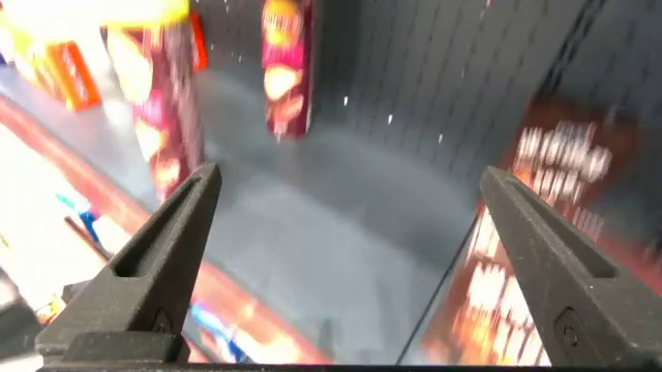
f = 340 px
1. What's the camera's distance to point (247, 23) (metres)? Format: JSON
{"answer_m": 0.543}
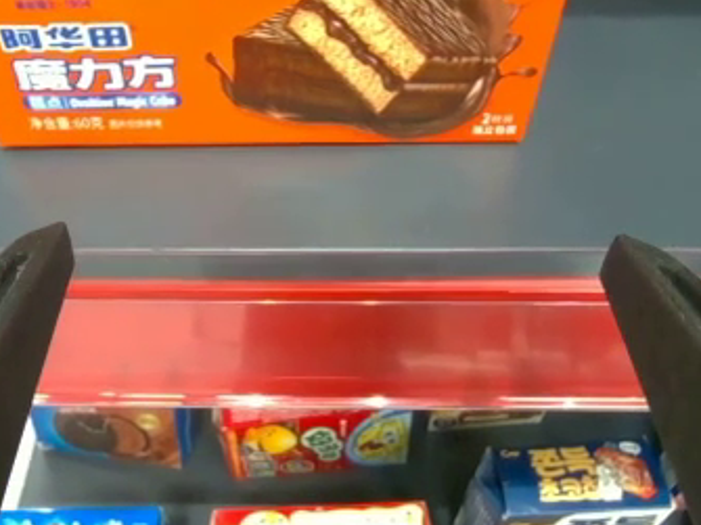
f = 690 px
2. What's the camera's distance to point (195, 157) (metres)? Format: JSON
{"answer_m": 0.225}
